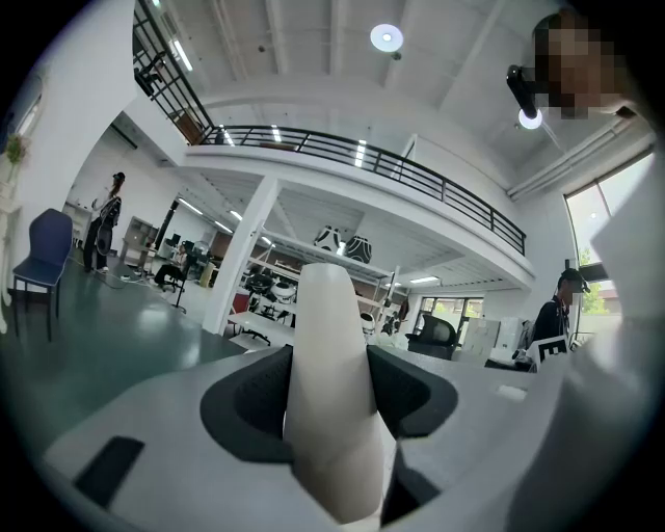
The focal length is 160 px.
How much distance separates the camera from the surface at (321, 178)?
(A) 2.02 m (B) 0.98 m
Answer: A
Can you tell me which is farther away, the surface at (229, 341) or the surface at (365, 166)?
(A) the surface at (365, 166) (B) the surface at (229, 341)
Answer: A
Report the depth value at the surface at (370, 145).
(A) 2.30 m (B) 1.25 m (C) 4.22 m (D) 7.76 m
Answer: A
In terms of depth, which comes first from the camera: the surface at (272, 259) or the surface at (260, 339)?
(A) the surface at (272, 259) (B) the surface at (260, 339)
Answer: B
I'd like the distance from the camera to the surface at (446, 140).
(A) 4.68 m (B) 2.52 m
Answer: B
Judging from the image, how far is the surface at (229, 341) from the surface at (321, 178)?
(A) 2.58 m (B) 5.04 m
Answer: A
